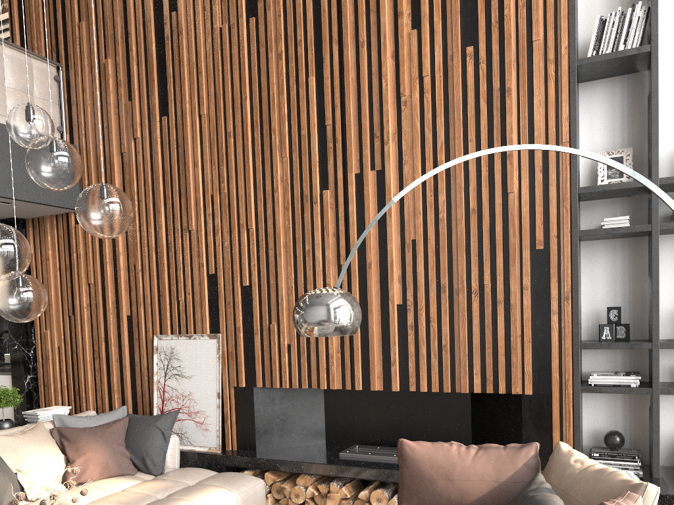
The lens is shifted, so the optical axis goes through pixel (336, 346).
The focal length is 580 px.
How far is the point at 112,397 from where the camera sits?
542 cm

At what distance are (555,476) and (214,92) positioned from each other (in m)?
3.93

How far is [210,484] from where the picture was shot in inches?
165

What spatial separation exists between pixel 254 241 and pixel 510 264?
6.63 ft

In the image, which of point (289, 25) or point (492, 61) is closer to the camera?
point (492, 61)

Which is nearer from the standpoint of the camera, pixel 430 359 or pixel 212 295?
pixel 430 359

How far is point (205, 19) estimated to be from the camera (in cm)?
470

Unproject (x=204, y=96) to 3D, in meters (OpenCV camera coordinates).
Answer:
(-1.09, -2.06, 4.76)

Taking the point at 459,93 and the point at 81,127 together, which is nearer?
the point at 459,93

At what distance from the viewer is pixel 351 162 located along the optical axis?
4.24 metres

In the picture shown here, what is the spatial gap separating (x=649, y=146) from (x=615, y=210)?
439mm

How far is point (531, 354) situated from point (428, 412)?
1088 mm

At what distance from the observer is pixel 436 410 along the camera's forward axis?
4.59m

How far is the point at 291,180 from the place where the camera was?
449 cm

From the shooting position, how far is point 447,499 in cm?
297

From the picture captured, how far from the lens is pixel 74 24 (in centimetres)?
530

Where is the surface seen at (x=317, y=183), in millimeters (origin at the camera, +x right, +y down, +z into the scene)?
(-147, -1238, 4369)

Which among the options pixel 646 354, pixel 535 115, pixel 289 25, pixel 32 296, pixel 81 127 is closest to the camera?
pixel 32 296

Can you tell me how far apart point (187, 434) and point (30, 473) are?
4.17ft

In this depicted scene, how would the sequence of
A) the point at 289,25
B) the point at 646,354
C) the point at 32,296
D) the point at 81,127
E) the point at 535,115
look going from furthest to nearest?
the point at 81,127 > the point at 289,25 > the point at 646,354 > the point at 535,115 > the point at 32,296

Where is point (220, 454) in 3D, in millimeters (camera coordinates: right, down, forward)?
(-958, 896, 4752)

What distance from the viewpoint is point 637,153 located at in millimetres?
3905

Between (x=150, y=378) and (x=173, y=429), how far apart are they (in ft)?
1.76
